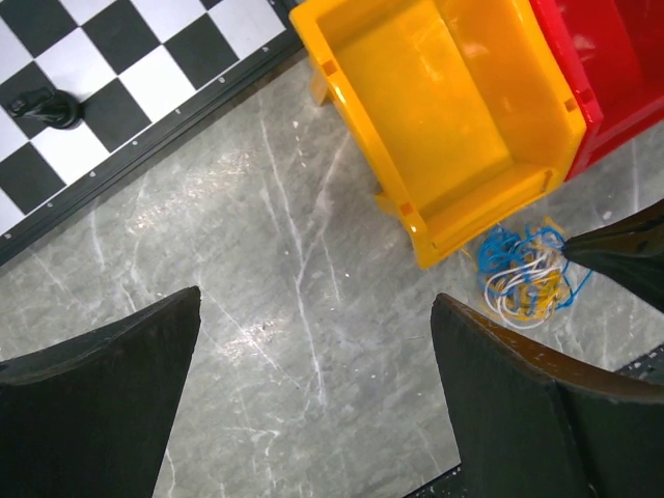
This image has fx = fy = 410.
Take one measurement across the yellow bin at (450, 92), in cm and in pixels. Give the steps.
True size ≈ 11.9 cm
Edge pixels: (357, 140), (540, 31)
Size in pixels = √((540 − 357)² + (140 − 31)²) = 213 px
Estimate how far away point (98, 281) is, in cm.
30.3
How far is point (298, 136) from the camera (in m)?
0.30
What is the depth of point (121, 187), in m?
0.29
